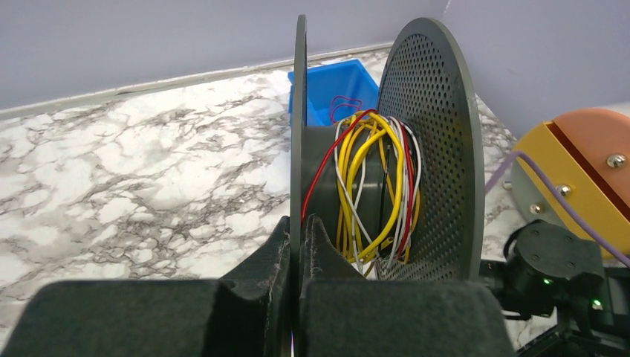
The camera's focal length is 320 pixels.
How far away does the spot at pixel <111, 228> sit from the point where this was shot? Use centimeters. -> It's roughly 50.6 centimeters from the lens.
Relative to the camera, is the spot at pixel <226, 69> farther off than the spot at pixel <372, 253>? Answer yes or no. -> Yes
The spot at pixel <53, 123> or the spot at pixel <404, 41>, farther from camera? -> The spot at pixel <53, 123> is further away.
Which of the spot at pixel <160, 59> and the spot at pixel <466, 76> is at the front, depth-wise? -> It's the spot at pixel <466, 76>.
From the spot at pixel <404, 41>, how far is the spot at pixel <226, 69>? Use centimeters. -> Around 63.9 centimeters, point to point.
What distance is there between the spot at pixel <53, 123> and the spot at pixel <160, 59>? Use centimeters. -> I get 22.8 centimeters.
